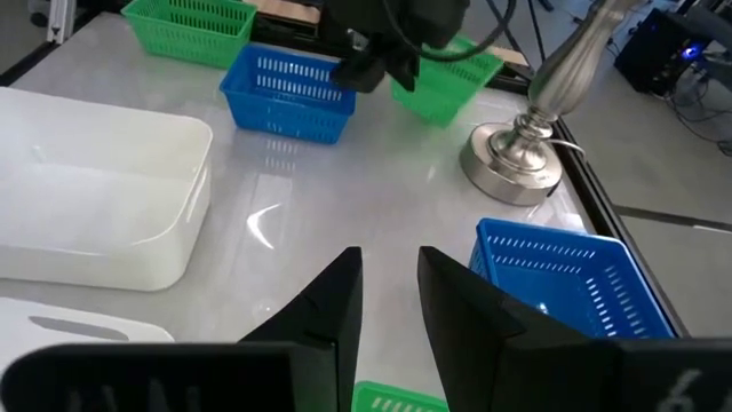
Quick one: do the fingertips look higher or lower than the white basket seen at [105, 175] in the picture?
lower
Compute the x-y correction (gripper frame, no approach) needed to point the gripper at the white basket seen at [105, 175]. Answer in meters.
left by 0.267 / down by 0.045
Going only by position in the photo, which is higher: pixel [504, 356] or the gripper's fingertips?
the gripper's fingertips
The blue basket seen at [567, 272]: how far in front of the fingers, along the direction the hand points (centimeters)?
24.8
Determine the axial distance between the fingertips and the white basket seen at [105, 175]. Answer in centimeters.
25.7
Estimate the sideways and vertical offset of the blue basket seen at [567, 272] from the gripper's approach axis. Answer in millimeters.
right by 203 / down by 148
